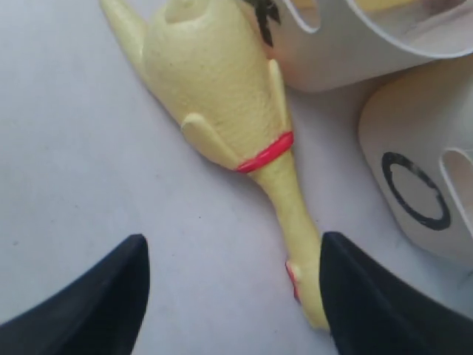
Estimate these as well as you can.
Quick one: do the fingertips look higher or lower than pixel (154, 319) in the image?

In the image, the fingertips appear higher than pixel (154, 319).

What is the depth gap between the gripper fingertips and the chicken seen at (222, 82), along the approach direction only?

The chicken seen at (222, 82) is 12.5 centimeters ahead.

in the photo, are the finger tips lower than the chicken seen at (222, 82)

Yes.

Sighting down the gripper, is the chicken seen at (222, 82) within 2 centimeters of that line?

No

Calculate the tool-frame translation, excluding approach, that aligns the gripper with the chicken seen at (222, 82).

Shift 0.6 centimeters left and 4.0 centimeters up.

